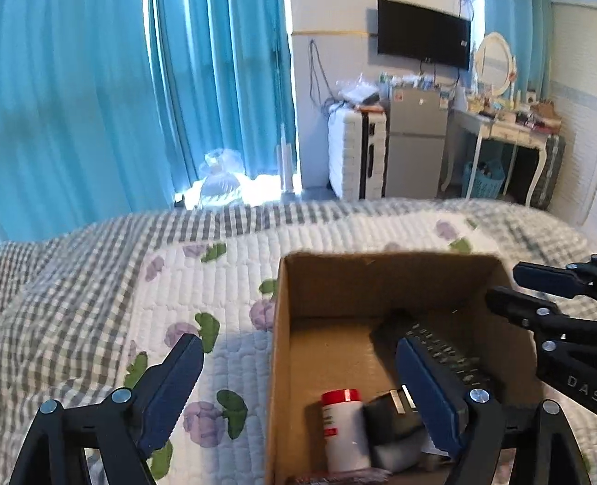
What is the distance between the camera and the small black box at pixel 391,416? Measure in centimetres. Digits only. 17.5
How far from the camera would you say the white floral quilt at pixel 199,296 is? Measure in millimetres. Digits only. 320
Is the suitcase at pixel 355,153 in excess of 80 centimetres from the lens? yes
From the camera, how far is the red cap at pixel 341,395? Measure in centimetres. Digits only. 21.4
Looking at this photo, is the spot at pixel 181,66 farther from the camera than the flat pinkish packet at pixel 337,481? yes
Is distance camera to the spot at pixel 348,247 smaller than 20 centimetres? no
